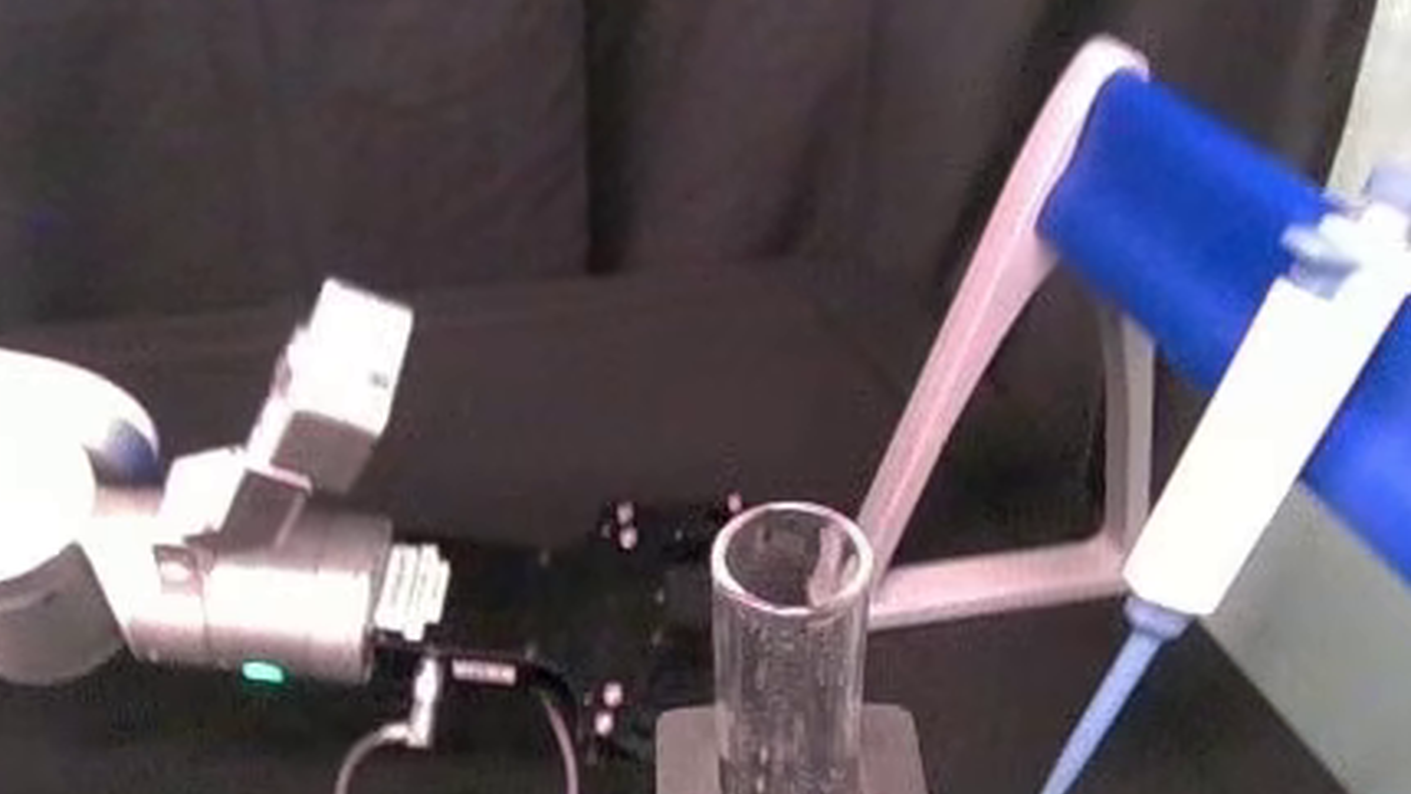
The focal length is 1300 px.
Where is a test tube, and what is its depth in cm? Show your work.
Pixel: (789, 559)
Edge pixels: (720, 756), (858, 756)
Span in the image = 858 - 720 = 138 px
Real span: about 1.5 cm
Distance = focal length * real span / span in the image = 1300 * 1.5 / 138 = 14.1 cm
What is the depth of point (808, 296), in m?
0.880
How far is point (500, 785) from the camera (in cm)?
51.7
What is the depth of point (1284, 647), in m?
0.998
